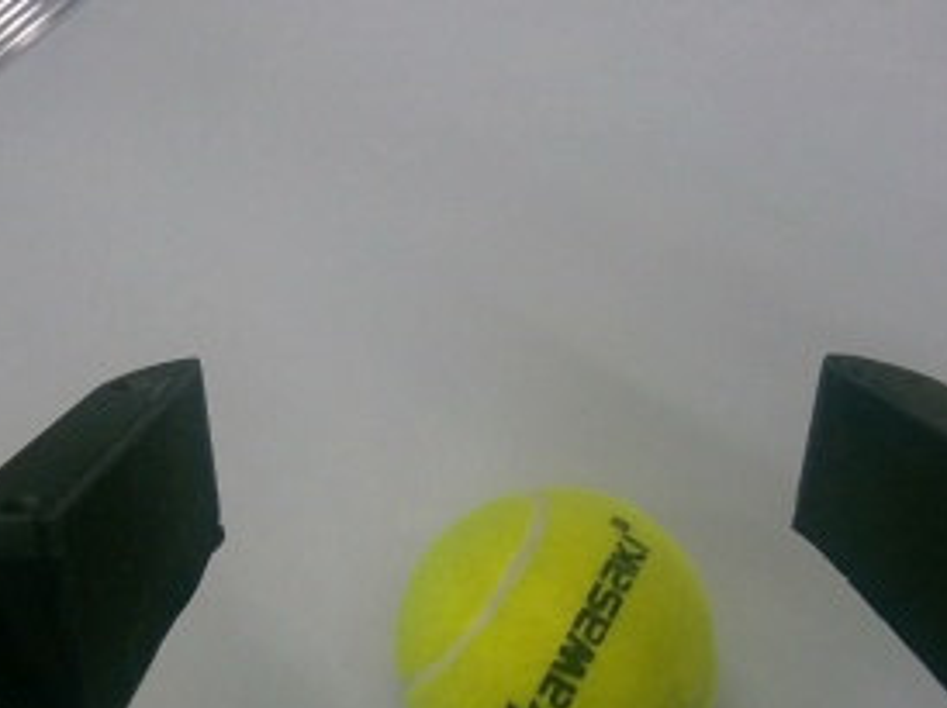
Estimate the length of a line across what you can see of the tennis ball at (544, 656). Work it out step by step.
True size ≈ 5.9 cm
Edge pixels: (399, 656), (713, 656)
Size in the image = 713 - 399 = 314 px
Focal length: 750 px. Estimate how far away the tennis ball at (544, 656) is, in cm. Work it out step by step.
Depth = focal length × true size / size in the image = 750 × 5.9 / 314 = 14.1 cm
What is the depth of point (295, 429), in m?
0.232
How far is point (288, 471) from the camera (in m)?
0.227
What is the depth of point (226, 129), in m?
0.299
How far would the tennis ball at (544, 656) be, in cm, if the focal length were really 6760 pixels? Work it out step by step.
Depth = focal length × true size / size in the image = 6760 × 5.9 / 314 = 127.0 cm
